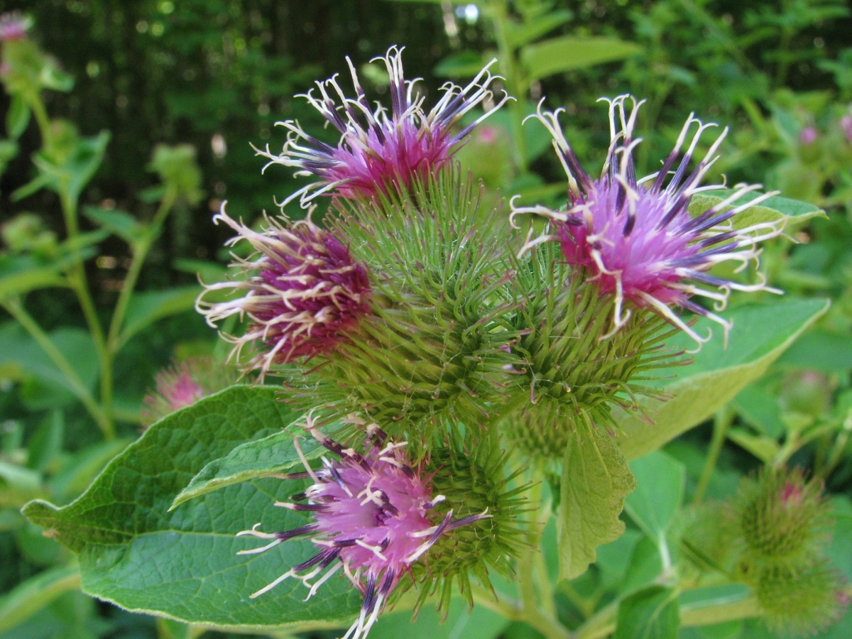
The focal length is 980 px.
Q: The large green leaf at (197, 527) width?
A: Roughly 2.1 centimetres.
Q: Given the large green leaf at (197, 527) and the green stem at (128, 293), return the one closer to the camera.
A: The large green leaf.
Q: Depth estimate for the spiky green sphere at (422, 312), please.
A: 8.0 centimetres.
